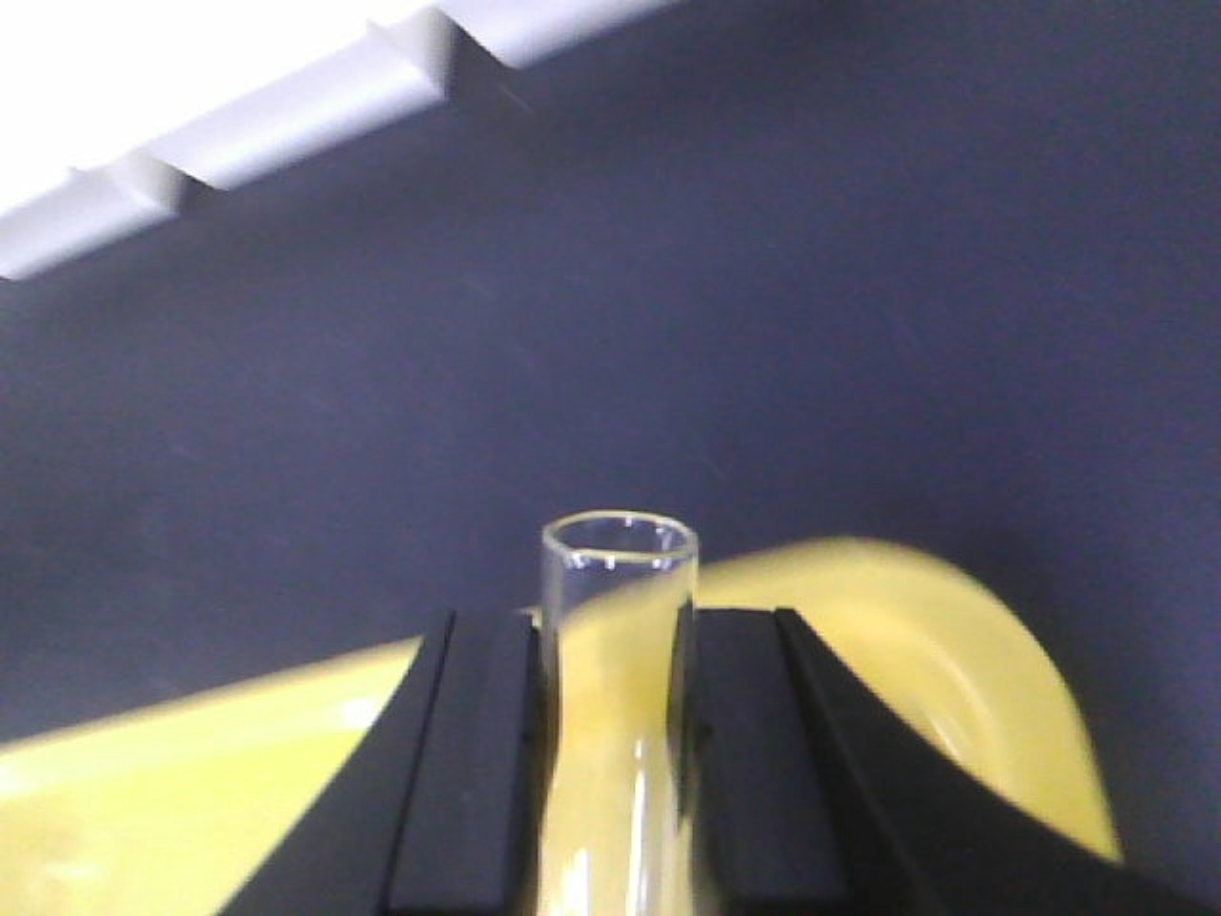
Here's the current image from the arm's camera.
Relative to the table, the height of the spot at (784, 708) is 100 millimeters.
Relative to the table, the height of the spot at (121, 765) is 23 millimeters.
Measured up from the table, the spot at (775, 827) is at 112 millimeters.
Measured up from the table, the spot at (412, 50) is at 22 millimeters.
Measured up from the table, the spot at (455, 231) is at 0 millimeters.
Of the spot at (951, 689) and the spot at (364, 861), the spot at (951, 689) is lower.
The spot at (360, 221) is 0 millimeters above the table.
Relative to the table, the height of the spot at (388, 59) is 23 millimeters.
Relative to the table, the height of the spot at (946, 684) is 29 millimeters.
